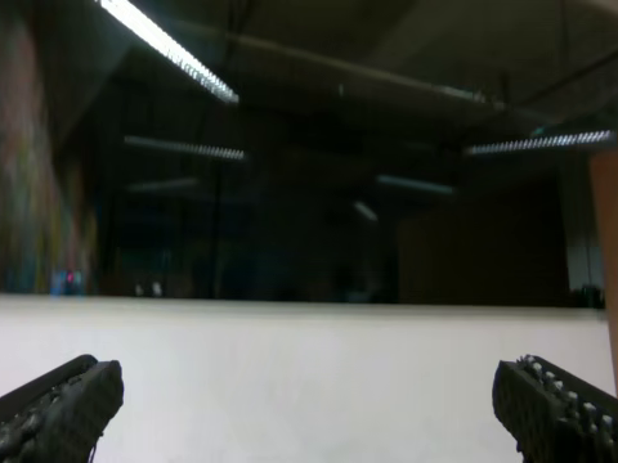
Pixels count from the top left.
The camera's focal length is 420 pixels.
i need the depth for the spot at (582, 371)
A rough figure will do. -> Close to 0.92 meters.
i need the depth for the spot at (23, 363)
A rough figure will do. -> Close to 0.55 meters.
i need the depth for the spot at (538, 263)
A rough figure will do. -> Close to 1.16 meters.
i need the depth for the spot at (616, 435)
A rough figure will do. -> Close to 0.07 meters.
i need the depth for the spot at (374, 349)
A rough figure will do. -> Close to 0.75 meters.
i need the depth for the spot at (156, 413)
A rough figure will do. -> Close to 0.60 meters.
